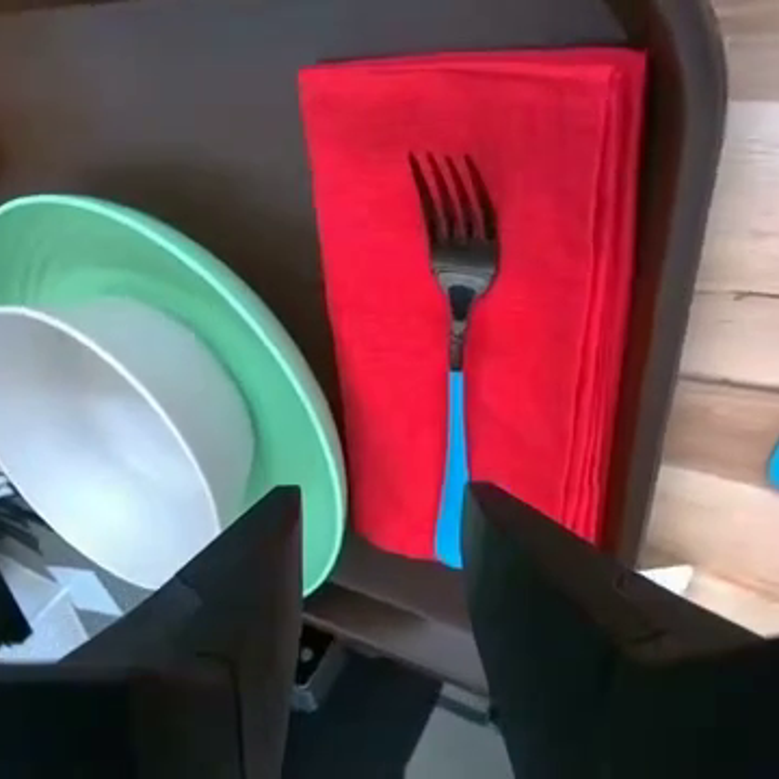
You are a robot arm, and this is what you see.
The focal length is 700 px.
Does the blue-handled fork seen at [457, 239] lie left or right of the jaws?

The answer is right.

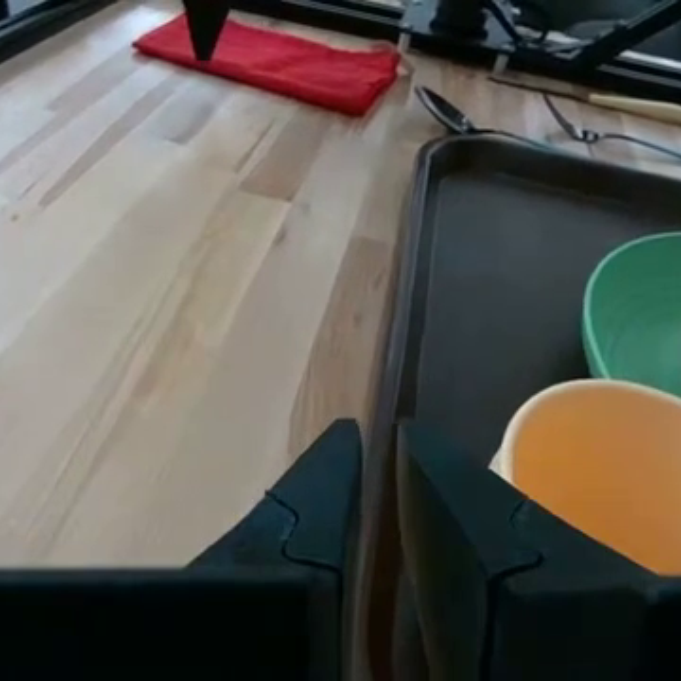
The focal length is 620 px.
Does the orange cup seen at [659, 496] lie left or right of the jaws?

The answer is right.

